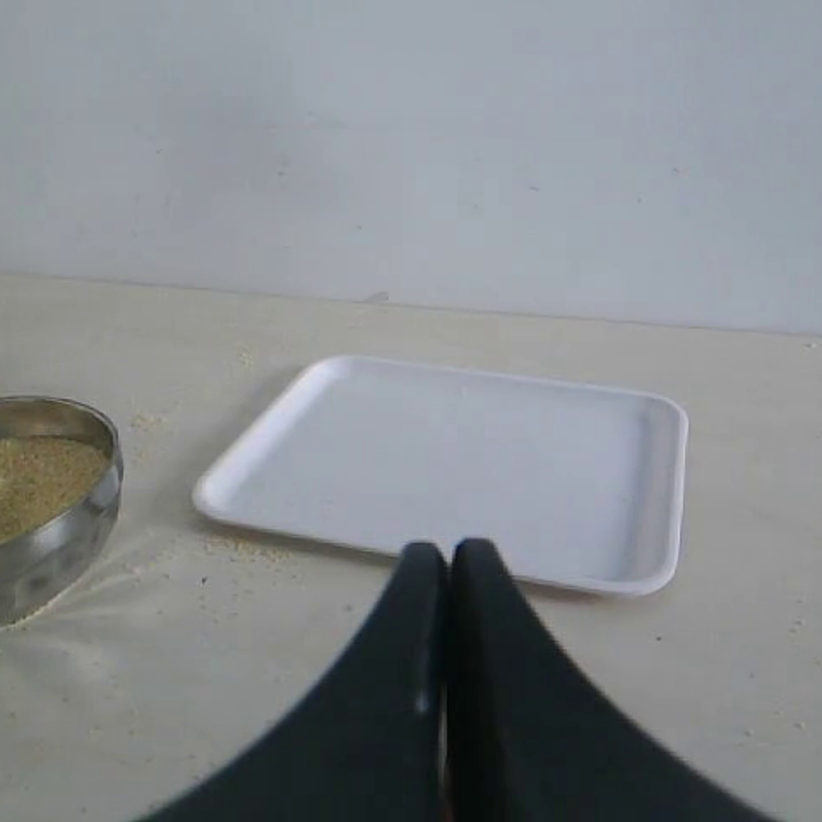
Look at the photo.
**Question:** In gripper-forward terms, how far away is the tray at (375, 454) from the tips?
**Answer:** 371 millimeters

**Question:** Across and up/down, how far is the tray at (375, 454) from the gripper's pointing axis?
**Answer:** 43 millimeters to the left / 156 millimeters down

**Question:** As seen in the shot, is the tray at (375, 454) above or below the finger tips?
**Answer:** above

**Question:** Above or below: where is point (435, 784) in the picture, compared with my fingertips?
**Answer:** below

